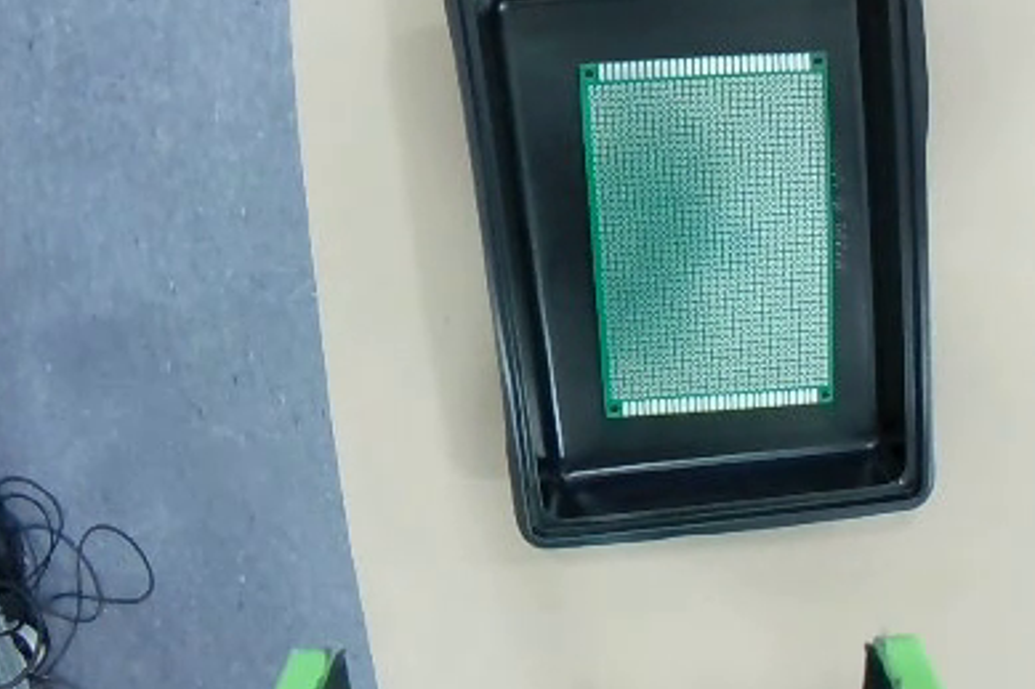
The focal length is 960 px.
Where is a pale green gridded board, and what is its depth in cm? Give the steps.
Pixel: (709, 144)
Edge pixels: (702, 56), (724, 410)
Apparent size = √((724 - 702)² + (410 - 56)²) = 355 px
Actual size ≈ 11.9 cm
Depth = focal length × actual size / apparent size = 960 × 11.9 / 355 = 32.2 cm
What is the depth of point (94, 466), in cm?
131.5
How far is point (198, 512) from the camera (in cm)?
133.1
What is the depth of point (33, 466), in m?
1.320
